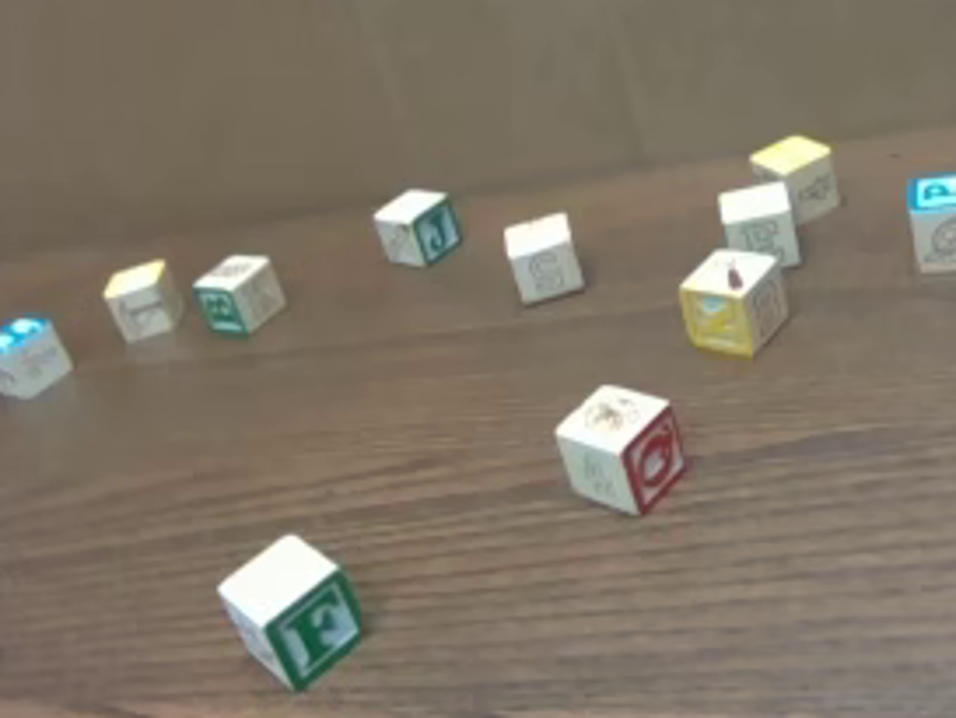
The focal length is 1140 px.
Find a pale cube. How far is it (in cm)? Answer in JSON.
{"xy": [292, 604], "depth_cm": 34.7}
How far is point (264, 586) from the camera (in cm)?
35.6
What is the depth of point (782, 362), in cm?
44.6
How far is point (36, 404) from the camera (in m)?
0.583
